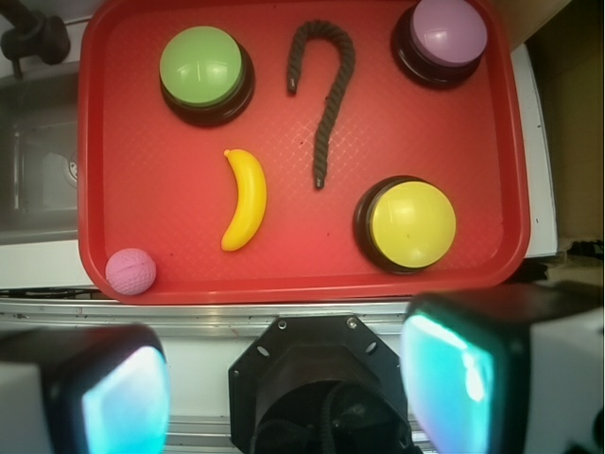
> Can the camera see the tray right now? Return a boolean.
True
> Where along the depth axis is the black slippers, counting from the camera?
Not found.
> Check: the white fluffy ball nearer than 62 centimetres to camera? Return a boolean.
No white fluffy ball in view.
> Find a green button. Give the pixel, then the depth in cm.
x=205, y=69, 25.1 centimetres
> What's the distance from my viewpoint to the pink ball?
Approx. 25.2 centimetres.
